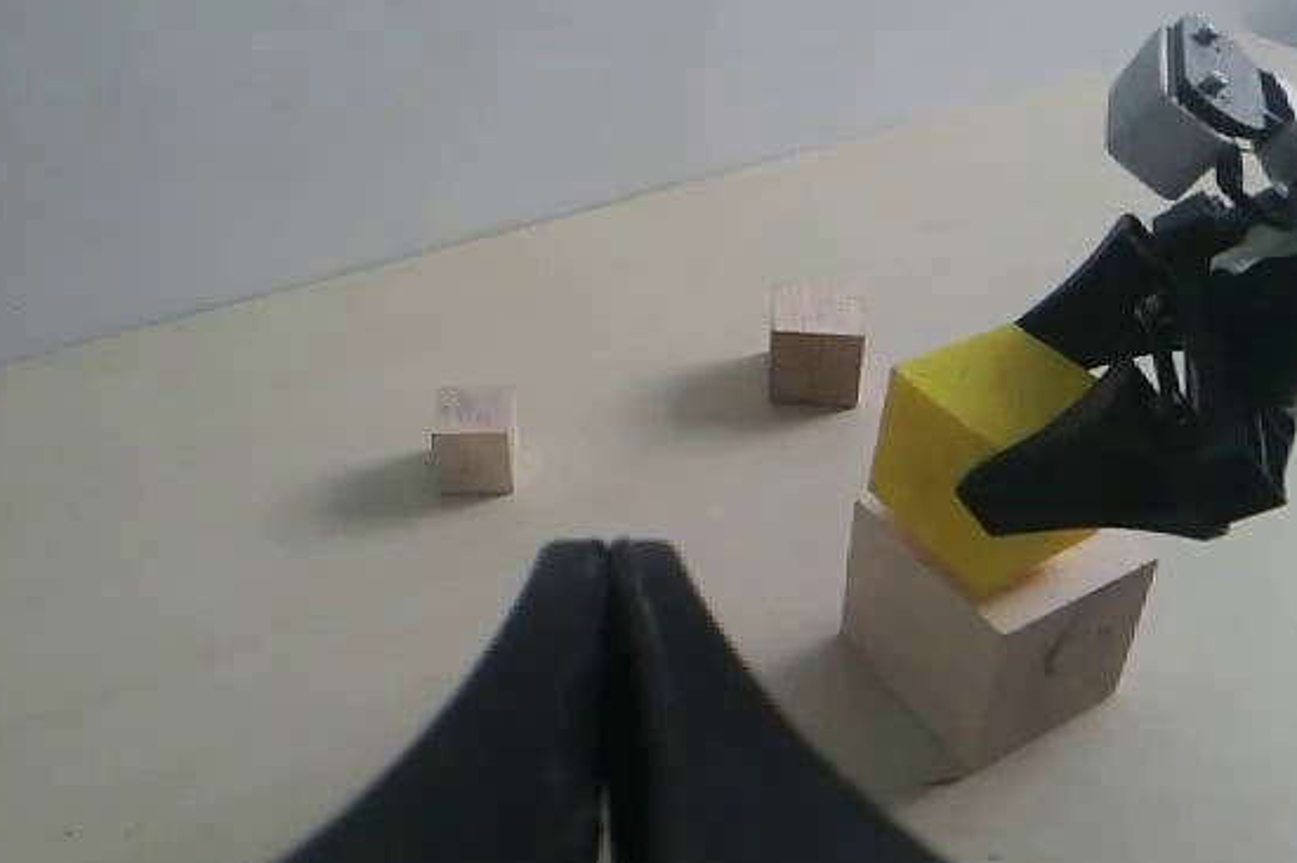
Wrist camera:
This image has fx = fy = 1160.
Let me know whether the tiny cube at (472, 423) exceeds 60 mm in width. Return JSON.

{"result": false}

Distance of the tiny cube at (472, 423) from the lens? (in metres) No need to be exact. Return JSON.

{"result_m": 0.57}

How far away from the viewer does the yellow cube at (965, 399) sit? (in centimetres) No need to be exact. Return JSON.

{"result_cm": 39}

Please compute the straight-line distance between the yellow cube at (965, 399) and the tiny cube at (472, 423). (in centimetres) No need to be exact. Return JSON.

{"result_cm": 26}

